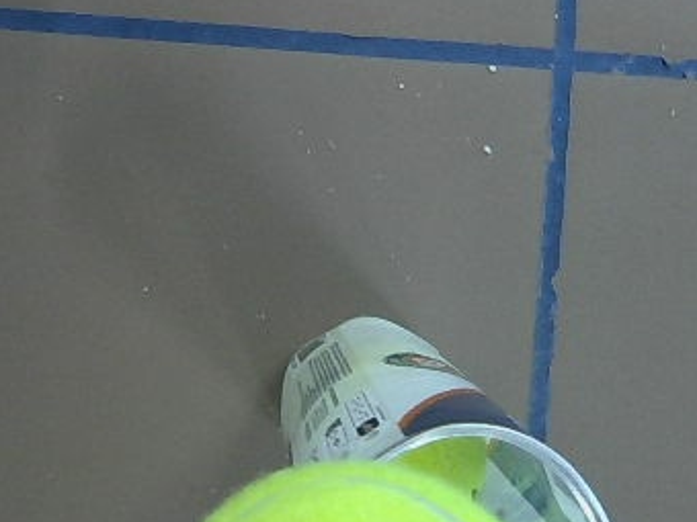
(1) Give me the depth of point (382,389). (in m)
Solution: Roughly 0.297m from the viewpoint.
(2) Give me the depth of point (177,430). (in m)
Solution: Roughly 0.436m from the viewpoint.
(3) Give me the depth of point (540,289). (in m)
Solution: Roughly 0.448m from the viewpoint.
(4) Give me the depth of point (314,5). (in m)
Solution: Roughly 0.424m from the viewpoint.
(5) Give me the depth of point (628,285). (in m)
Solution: Roughly 0.452m from the viewpoint.
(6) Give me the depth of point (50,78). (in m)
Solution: Roughly 0.415m from the viewpoint.
